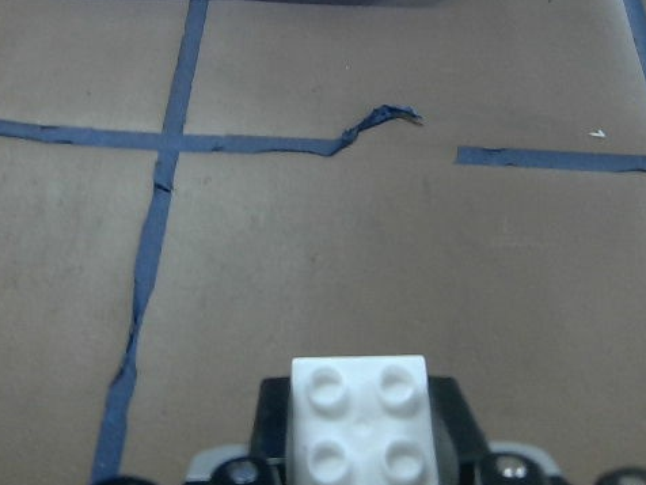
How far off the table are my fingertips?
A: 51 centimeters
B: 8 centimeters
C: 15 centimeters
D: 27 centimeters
B: 8 centimeters
